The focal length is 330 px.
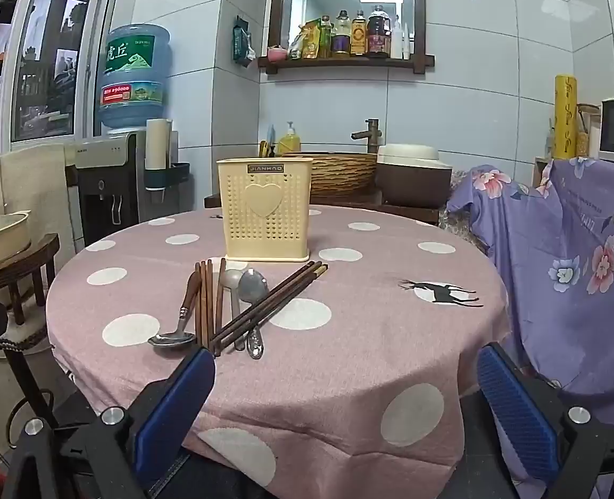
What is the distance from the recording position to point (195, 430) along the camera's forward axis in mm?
213

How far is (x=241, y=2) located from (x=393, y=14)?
664 millimetres

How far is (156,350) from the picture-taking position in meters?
0.28

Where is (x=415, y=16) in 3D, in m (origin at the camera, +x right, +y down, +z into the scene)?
(0.432, -1.013, 1.090)

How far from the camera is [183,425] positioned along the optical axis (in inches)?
3.31

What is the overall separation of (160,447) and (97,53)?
4.945ft

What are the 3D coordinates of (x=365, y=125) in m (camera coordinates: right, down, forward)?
(0.246, -0.542, 1.338)

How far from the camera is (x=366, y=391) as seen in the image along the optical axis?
23.6 cm

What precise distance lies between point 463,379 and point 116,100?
122.0 centimetres

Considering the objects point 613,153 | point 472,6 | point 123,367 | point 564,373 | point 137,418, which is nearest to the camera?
point 137,418

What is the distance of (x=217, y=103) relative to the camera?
1.12 metres

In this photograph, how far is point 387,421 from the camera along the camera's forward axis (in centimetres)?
24.3

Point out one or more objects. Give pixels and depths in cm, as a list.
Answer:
- cream holder [265,208]: 48.0 cm
- wood-handled spoon [180,330]: 31.0 cm
- round table [345,389]: 23.7 cm

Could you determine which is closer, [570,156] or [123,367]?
[123,367]

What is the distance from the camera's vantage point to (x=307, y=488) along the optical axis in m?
0.23

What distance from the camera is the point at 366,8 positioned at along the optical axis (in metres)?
1.17

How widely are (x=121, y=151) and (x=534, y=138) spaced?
5.343 feet

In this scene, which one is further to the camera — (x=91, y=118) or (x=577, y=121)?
(x=91, y=118)
